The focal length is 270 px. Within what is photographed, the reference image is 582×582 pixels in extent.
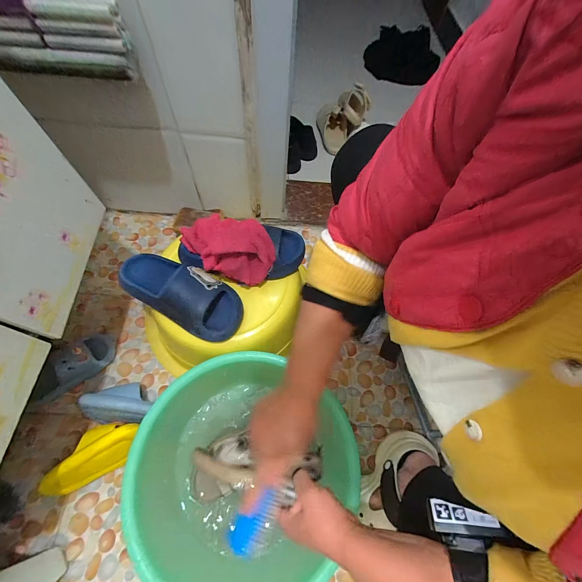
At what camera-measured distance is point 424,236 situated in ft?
0.699

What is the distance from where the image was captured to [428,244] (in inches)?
8.23

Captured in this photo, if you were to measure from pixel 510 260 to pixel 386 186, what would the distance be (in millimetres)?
118

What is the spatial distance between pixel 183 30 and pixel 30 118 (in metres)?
0.271

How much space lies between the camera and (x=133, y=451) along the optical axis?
0.502 m

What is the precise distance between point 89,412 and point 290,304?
18.39 inches

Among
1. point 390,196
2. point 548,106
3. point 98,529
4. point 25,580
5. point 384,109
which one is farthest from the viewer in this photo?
point 384,109

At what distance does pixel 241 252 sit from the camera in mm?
517

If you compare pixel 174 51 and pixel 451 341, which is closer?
pixel 451 341

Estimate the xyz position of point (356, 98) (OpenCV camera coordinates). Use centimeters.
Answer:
(24.7, -72.7, 102.2)

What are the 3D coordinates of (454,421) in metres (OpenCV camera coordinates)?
(0.137, 0.110, 0.227)

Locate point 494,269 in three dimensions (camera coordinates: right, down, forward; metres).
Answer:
(0.126, -0.013, 0.167)

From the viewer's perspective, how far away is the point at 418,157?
20.7 cm

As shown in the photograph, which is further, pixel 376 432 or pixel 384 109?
pixel 384 109

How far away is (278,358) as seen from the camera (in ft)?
1.792

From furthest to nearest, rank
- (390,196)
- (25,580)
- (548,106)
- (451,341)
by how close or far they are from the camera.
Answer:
(25,580), (390,196), (451,341), (548,106)

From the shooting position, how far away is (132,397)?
57.2 centimetres

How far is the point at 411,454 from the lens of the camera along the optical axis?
0.552 m

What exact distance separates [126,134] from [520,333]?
767 mm

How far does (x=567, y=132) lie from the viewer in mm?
122

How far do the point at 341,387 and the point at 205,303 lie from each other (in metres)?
0.397

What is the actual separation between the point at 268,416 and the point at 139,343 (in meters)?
0.503

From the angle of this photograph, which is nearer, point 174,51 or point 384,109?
point 174,51
